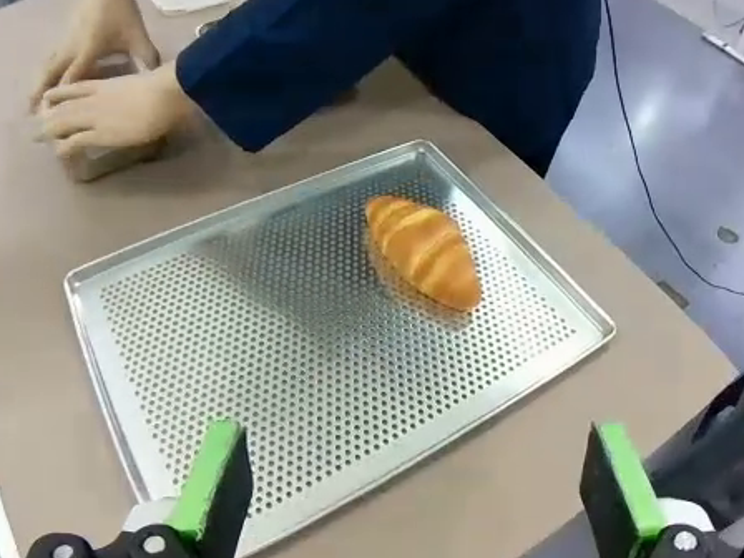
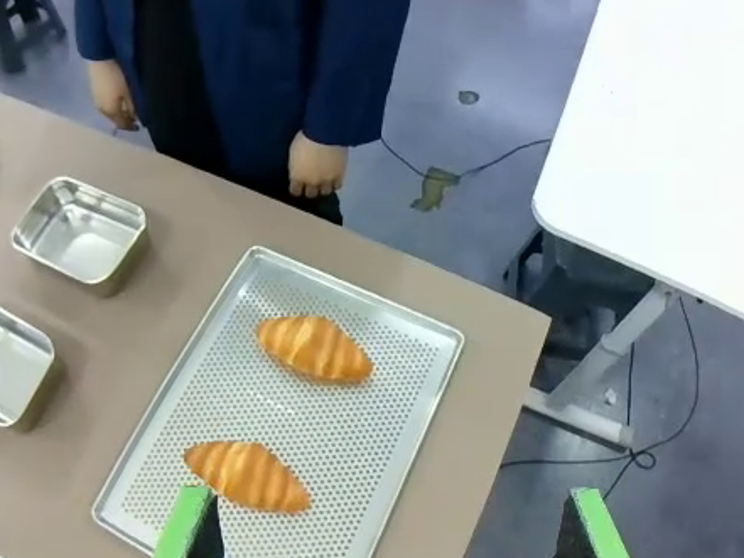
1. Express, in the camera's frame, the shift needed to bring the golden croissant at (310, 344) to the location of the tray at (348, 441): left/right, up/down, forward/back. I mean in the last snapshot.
right by 42 millimetres; down by 112 millimetres; forward by 3 millimetres
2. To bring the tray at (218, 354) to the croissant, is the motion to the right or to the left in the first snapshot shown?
right
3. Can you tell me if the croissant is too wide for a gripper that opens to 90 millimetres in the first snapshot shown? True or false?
false
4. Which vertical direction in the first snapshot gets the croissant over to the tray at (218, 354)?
down
